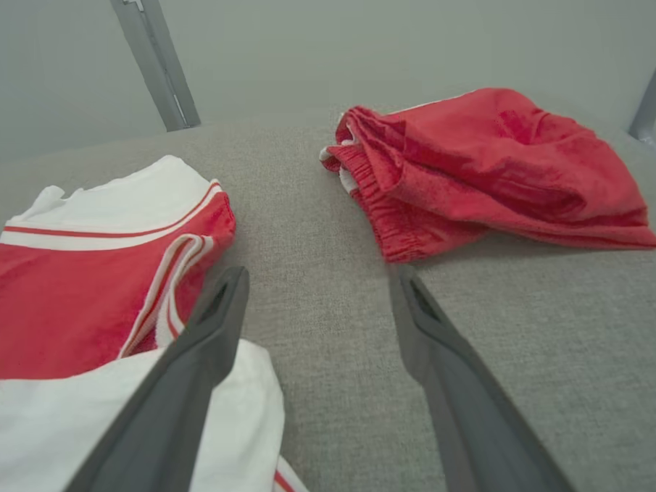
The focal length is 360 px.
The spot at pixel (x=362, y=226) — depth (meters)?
0.231
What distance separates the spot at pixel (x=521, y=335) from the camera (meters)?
0.173
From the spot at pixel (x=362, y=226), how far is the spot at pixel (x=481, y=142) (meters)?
0.082
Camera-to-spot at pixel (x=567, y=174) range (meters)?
0.177
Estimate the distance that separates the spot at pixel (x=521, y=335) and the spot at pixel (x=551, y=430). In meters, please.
0.042
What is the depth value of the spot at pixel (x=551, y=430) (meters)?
0.144
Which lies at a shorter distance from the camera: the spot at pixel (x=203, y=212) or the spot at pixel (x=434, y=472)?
spot at pixel (x=434, y=472)
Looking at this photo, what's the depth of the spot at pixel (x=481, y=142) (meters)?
0.190
